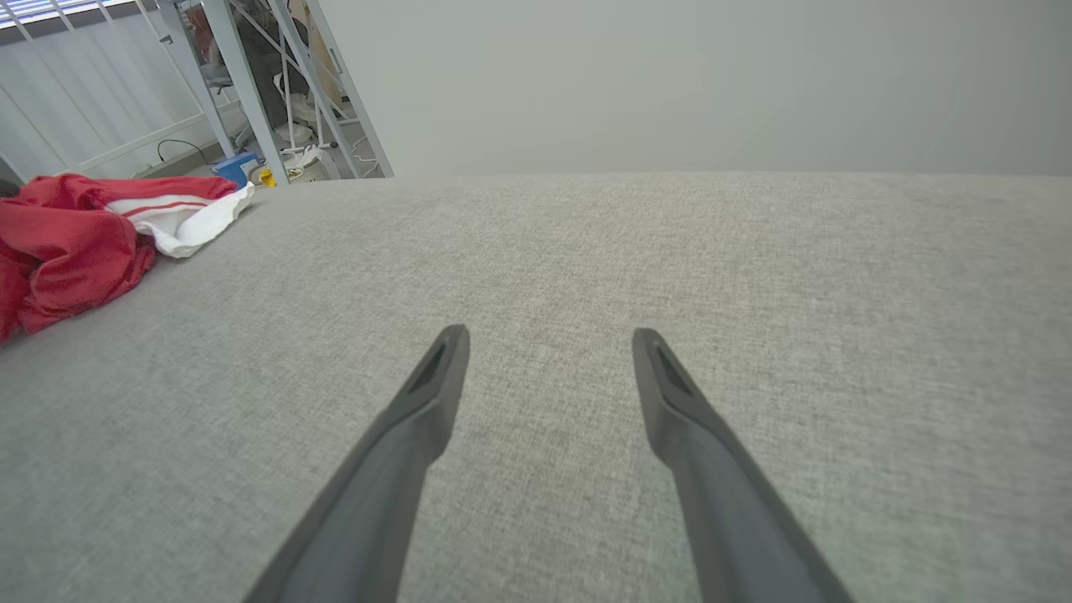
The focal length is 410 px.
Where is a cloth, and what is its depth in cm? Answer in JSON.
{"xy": [84, 223], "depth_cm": 25.2}
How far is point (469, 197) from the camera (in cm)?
27.4
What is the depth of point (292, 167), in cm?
123.8
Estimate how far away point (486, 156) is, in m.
0.570
